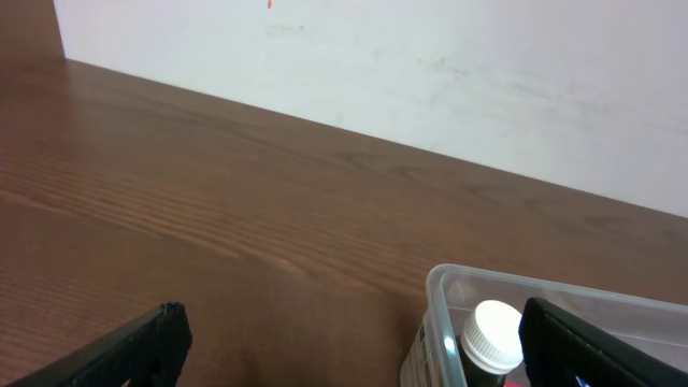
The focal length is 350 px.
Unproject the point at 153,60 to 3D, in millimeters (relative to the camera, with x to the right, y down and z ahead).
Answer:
(-324, -224, 579)

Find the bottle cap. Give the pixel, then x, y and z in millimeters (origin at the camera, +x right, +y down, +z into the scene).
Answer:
[497,330], at (71, 65, 165)

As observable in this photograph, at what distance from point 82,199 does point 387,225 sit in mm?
316

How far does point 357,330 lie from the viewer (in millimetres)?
284

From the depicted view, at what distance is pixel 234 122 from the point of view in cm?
54.3

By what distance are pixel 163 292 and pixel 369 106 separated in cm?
41.8

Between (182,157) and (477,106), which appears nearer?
(182,157)

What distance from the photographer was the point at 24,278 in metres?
0.257

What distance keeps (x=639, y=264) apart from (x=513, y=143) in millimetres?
243

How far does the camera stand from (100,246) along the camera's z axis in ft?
0.971

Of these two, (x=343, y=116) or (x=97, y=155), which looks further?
(x=343, y=116)

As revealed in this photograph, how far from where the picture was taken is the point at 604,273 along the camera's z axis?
1.393 feet

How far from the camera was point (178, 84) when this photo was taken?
1.960 feet

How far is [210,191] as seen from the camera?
0.391m

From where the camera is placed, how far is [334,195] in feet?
1.436

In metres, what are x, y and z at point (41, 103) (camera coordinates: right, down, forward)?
(-0.412, -0.122, 0.466)

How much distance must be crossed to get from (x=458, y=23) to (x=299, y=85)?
10.16 inches

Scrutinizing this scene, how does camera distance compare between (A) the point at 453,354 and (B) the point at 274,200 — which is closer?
(A) the point at 453,354
